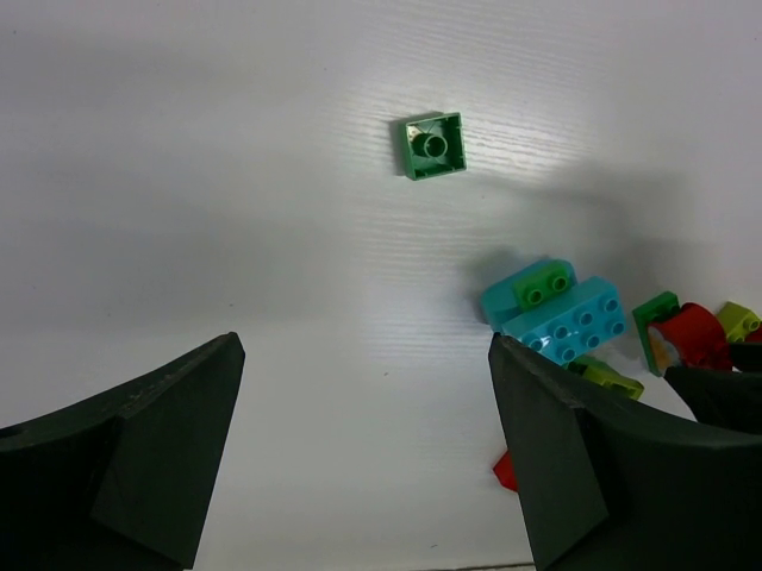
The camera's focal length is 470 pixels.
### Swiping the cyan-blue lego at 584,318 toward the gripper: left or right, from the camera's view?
left

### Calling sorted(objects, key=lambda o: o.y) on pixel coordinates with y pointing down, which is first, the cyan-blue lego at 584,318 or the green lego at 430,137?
the green lego

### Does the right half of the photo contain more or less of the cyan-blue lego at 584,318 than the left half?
more

